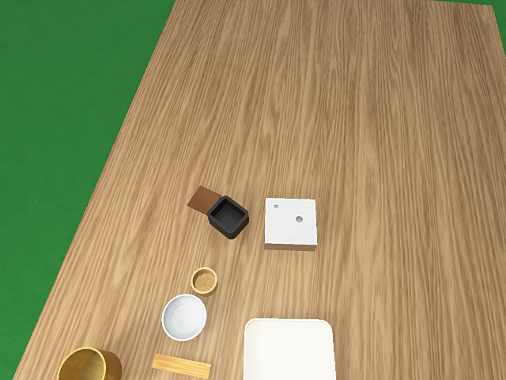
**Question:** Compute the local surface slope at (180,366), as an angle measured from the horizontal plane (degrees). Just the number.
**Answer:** 0

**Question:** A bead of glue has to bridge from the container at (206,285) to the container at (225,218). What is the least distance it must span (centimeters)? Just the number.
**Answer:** 8.4

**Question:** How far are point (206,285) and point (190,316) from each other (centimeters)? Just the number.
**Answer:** 6.8

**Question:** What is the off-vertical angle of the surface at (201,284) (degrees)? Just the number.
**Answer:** 90

